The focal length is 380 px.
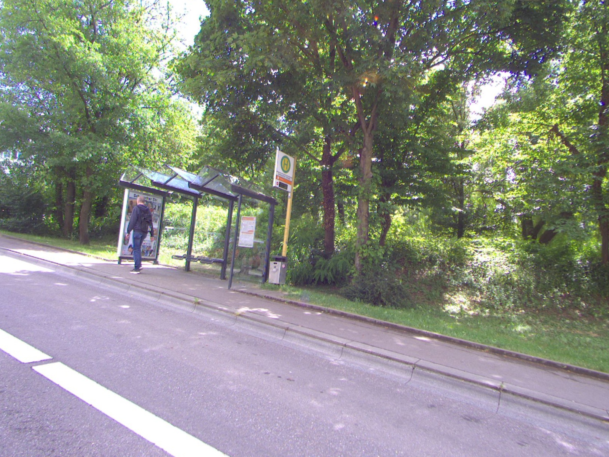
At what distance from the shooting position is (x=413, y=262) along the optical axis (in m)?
13.4

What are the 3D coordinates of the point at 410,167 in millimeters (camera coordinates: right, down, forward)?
(3865, -2111, 13603)

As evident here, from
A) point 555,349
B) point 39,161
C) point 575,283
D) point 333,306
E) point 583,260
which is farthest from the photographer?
point 39,161

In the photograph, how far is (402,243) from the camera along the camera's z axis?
49.2 ft

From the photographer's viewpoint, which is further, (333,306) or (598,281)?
(598,281)

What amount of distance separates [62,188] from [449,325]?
21.2 m

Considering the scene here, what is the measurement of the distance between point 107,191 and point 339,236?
10.2m

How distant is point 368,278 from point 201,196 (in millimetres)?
5873

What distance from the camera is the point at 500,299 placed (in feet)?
34.4

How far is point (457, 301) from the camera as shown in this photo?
10.8 metres

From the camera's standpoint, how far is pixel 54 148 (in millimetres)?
13938

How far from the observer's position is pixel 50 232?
19.6 m

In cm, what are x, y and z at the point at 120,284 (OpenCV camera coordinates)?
(-395, 116, 810)

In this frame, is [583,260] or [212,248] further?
[212,248]

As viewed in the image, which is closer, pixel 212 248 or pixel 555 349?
pixel 555 349

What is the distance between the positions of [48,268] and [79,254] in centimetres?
313

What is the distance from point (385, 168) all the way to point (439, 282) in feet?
13.3

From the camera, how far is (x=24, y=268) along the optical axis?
915 cm

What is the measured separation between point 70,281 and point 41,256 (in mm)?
3234

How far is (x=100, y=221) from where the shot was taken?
23818 millimetres

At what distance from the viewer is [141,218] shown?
9.60 meters

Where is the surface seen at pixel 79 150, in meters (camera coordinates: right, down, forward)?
(-8.05, -2.68, 13.69)

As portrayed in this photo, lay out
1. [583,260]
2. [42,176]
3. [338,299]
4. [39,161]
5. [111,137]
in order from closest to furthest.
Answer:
[338,299]
[583,260]
[39,161]
[111,137]
[42,176]
